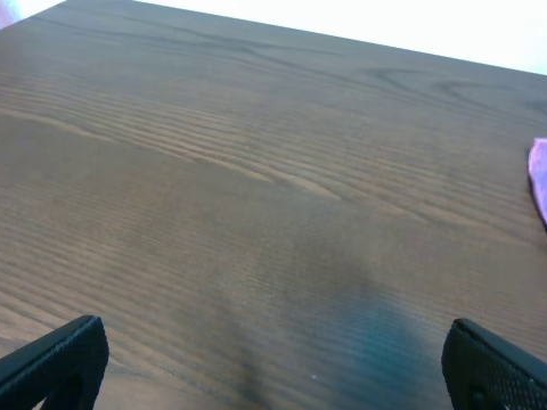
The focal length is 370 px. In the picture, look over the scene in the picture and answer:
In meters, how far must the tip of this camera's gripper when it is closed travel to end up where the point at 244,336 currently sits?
0.14

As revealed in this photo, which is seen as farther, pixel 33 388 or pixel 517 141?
pixel 517 141

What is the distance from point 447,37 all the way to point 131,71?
438 millimetres

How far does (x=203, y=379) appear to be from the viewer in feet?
0.69

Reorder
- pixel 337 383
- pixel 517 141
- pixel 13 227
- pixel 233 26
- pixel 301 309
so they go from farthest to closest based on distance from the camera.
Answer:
1. pixel 233 26
2. pixel 517 141
3. pixel 13 227
4. pixel 301 309
5. pixel 337 383

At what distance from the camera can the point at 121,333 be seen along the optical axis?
0.23 metres

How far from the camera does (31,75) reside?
43.2 centimetres

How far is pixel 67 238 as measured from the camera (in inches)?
10.76

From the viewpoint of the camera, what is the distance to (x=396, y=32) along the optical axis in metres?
0.54

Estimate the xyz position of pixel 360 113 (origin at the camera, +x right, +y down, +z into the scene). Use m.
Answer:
(0.098, -0.103, 0.415)

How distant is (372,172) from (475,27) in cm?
33.3

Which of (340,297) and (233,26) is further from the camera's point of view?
(233,26)

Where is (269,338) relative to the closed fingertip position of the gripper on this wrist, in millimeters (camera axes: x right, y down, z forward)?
(-1, 50, 136)

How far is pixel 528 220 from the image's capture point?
315mm

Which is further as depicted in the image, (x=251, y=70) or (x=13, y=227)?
(x=251, y=70)

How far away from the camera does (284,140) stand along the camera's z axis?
373 millimetres

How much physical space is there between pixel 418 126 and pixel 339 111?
0.290ft

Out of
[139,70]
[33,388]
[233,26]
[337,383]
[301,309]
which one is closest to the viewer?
[33,388]

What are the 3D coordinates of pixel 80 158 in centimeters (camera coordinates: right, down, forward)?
(-17.6, -4.2, 33.6)

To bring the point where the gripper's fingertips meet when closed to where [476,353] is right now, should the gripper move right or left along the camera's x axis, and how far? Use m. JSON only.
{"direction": "right", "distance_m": 0.046}

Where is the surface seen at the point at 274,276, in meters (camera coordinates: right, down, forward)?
(0.000, 0.050, 0.262)

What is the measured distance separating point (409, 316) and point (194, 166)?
0.22m

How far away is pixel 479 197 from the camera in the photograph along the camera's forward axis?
33.2 centimetres

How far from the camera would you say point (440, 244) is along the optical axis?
11.47 inches

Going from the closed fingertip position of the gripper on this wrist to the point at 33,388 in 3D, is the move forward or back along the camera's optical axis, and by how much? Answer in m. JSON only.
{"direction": "back", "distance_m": 0.027}

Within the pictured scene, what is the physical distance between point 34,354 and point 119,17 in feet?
2.03

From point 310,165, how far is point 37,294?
0.24 m
